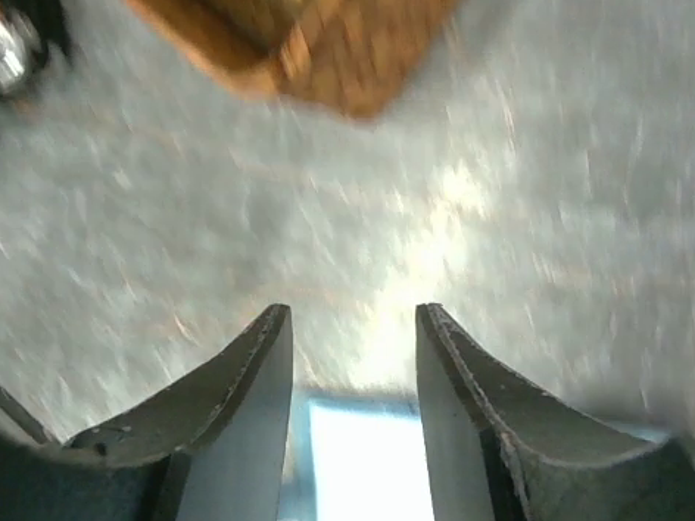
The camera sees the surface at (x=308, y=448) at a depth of 11.3 inches.
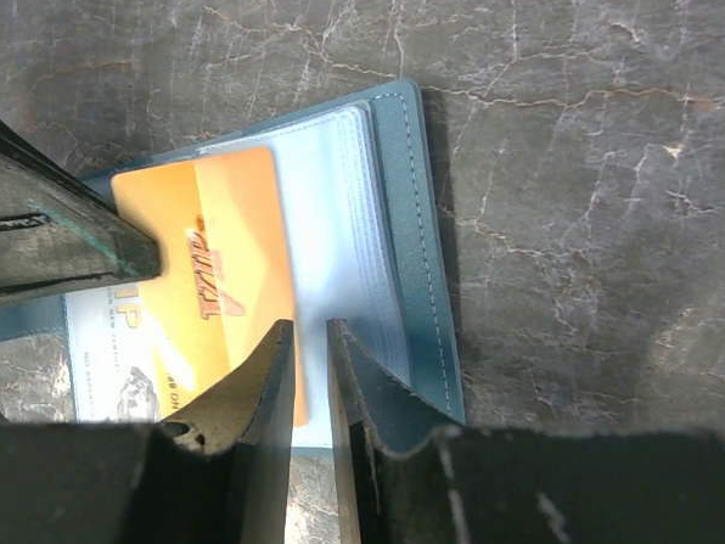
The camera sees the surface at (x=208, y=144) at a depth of 6.8 inches.
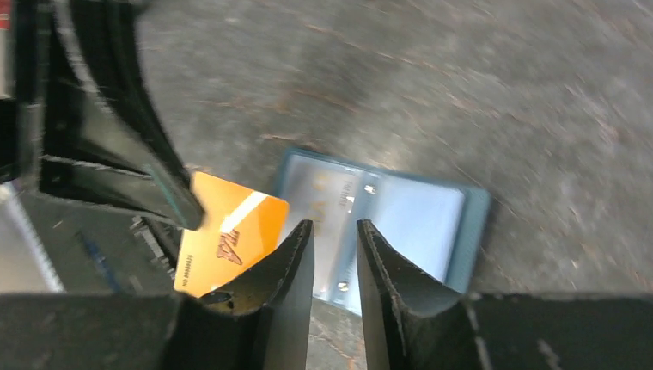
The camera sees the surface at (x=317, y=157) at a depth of 11.3 inches.
